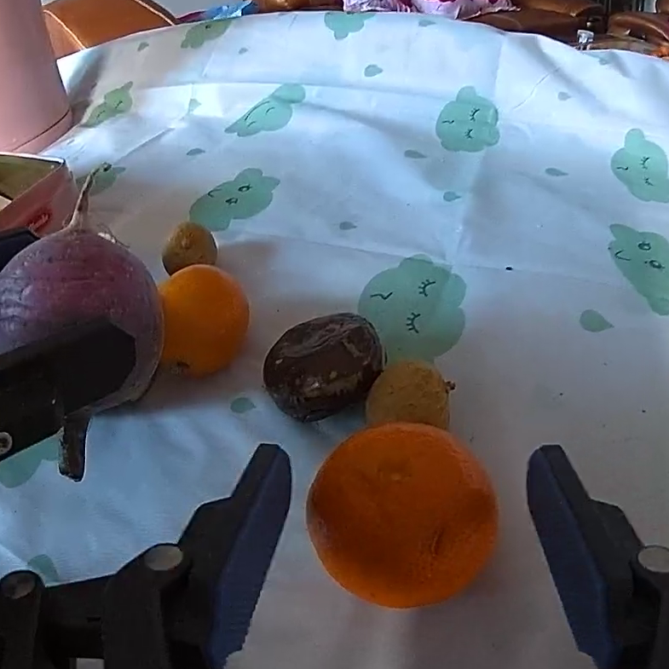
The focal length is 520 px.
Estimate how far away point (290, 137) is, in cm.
33.1
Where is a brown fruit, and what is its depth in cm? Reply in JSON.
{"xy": [411, 389], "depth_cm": 14.9}
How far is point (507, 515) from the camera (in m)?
0.143
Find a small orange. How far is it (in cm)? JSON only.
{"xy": [401, 508], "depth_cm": 10.8}
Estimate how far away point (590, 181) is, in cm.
29.4
